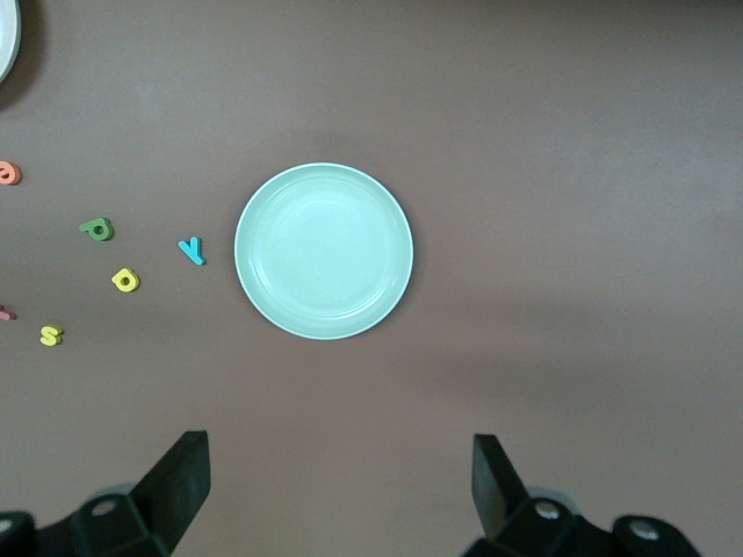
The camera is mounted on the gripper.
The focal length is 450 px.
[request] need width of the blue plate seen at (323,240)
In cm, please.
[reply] 19.8cm.
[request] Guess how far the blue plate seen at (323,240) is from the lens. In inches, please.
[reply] 20.3in.
